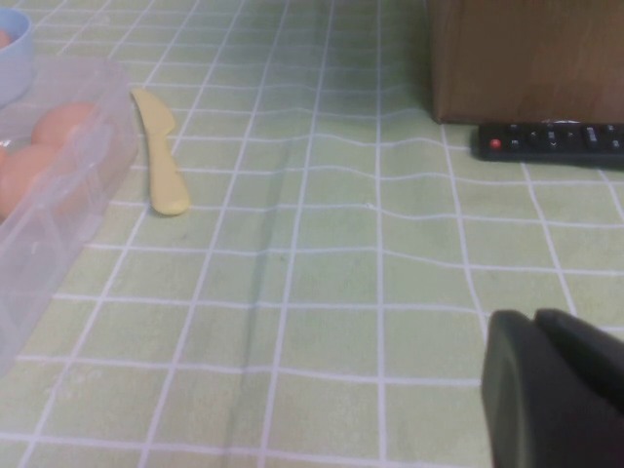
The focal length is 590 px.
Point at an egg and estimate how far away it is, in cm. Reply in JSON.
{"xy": [55, 129], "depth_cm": 37.8}
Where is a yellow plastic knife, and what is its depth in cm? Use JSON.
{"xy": [170, 197], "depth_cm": 37.1}
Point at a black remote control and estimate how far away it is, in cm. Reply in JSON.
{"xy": [562, 143], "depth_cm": 39.0}
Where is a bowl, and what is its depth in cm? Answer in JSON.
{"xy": [16, 56], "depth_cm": 42.8}
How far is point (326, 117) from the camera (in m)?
0.443
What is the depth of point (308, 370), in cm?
27.0
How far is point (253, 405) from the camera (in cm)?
25.7
